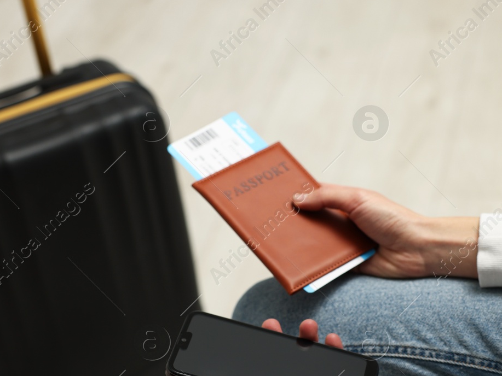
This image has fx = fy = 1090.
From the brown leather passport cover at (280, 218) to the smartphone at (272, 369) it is 6 inches.
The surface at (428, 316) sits 34 inches from the camera.
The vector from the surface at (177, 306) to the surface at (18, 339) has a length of 7 inches.
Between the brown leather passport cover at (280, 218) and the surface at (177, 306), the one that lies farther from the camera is the surface at (177, 306).
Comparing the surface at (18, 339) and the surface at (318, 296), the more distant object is the surface at (18, 339).
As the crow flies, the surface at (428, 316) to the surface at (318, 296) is 4 inches.
